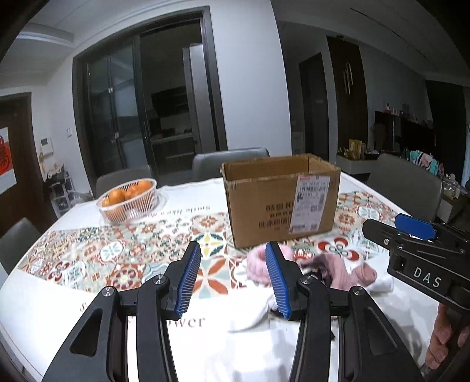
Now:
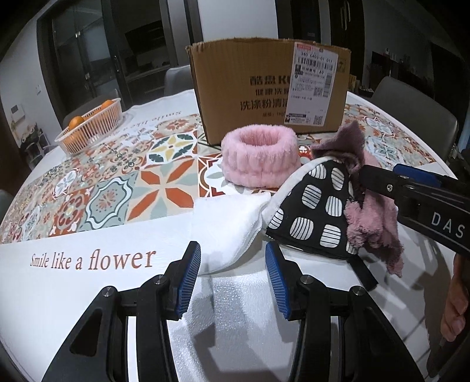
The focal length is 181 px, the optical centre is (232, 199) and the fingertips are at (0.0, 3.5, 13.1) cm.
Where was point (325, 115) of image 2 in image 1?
[319, 223]
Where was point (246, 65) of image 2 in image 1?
[264, 198]
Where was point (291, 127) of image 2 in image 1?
[293, 236]
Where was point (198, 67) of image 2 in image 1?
[232, 200]
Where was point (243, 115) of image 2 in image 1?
[260, 231]
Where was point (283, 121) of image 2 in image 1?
[288, 232]
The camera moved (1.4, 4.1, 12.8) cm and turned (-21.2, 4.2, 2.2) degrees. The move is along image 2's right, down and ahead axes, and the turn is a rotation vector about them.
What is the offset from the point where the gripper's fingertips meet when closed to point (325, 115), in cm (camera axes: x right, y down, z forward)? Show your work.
In image 1: (319, 223)
Lens distortion: too large to triangulate
Depth ≈ 23.6 cm
Right of the camera ≈ 14.6 cm
Down from the camera ≈ -13.2 cm
Offset = (right, down, depth) - fingertips = (14.6, -13.2, 23.6) - (0.0, 3.5, 13.1) = (14.6, -16.7, 10.5) cm
Is that point where the fingertips would close? no
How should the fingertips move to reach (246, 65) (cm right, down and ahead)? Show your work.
In image 1: (264, 198)
Lens distortion: too large to triangulate
Depth ≈ 17.3 cm
Right of the camera ≈ 1.7 cm
Down from the camera ≈ -16.0 cm
Offset = (right, down, depth) - fingertips = (1.7, -16.0, 17.3) - (0.0, 3.5, 13.1) = (1.7, -19.5, 4.2) cm
Is that point where the fingertips would close? no
